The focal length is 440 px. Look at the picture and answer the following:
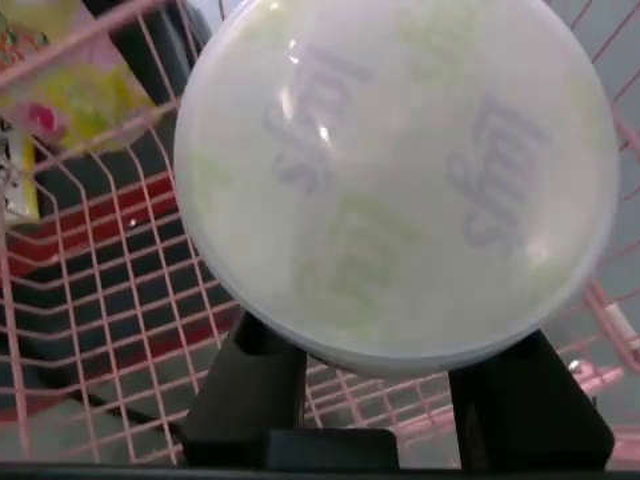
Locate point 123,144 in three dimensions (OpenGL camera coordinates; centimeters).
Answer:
(-22.5, 10.9, -51.0)

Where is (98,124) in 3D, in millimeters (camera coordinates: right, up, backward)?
(-240, 125, -482)

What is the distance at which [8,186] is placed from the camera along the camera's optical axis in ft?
1.648

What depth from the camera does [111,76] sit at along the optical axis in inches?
17.71

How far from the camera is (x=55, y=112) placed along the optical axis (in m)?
0.462

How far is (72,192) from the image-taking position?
0.509 meters

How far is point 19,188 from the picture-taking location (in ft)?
1.648

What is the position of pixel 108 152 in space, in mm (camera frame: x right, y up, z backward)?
(-244, 101, -516)

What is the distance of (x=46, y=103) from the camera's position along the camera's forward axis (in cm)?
45.2

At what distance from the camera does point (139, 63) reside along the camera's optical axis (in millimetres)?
533

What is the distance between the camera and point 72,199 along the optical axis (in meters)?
0.506

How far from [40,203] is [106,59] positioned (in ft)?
0.621

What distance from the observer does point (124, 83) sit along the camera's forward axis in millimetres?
464
